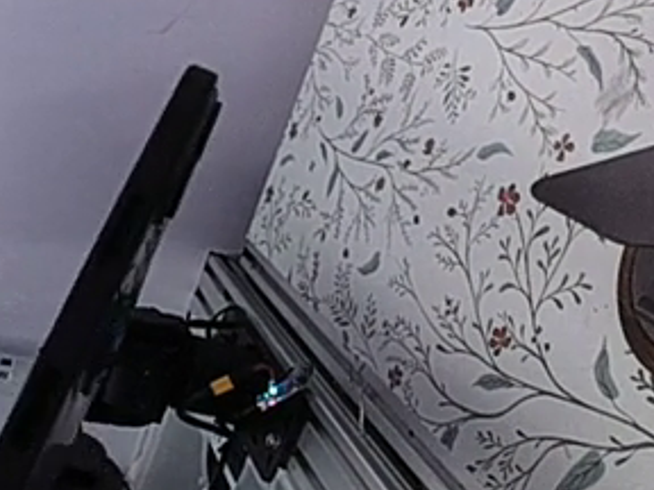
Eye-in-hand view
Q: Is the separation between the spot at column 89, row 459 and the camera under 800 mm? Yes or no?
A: yes
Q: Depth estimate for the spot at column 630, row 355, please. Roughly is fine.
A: 319 mm
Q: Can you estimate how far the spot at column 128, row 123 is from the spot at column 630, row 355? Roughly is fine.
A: 564 mm
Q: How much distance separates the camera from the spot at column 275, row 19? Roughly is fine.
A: 769 mm
